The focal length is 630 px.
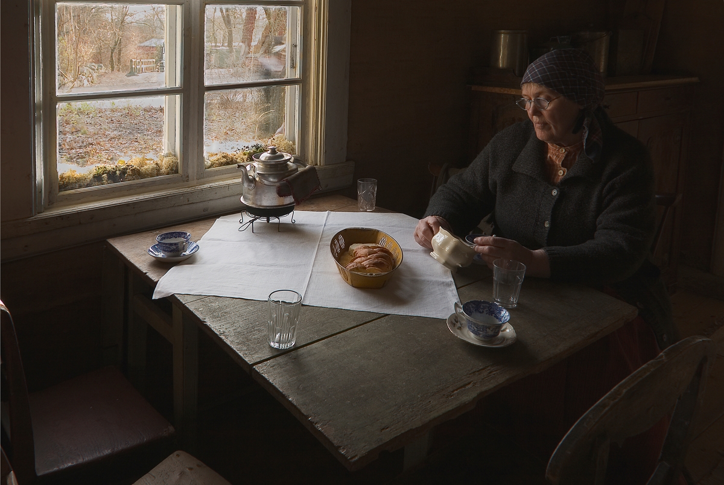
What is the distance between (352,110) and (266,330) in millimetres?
1491

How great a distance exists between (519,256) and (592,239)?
36cm

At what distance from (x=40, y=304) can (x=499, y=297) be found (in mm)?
1456

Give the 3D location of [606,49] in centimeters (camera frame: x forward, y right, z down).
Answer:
(329, 128, -101)

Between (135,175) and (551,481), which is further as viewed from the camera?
(135,175)

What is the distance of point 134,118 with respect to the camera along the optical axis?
7.08ft

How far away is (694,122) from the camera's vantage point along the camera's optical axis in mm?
3844

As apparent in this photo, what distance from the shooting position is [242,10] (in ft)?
7.64

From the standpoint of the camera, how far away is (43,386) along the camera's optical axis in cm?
212

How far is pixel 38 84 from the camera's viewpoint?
189 centimetres

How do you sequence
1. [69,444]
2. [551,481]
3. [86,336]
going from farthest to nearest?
1. [86,336]
2. [69,444]
3. [551,481]

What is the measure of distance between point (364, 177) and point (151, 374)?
126cm

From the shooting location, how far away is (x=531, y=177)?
84.1 inches

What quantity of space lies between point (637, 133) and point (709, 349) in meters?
2.38

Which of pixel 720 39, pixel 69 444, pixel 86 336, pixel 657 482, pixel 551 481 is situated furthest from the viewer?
pixel 720 39

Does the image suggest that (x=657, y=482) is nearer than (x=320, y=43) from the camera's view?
Yes

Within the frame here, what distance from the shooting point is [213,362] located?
99.1 inches

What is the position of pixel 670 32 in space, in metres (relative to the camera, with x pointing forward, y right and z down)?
(3.84, 1.89, -1.28)

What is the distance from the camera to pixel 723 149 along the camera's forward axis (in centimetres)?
376

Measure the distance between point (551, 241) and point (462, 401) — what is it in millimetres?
977

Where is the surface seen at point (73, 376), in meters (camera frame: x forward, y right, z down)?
(2.21, -1.01, 0.47)

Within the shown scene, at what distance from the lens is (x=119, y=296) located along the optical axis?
2129 mm
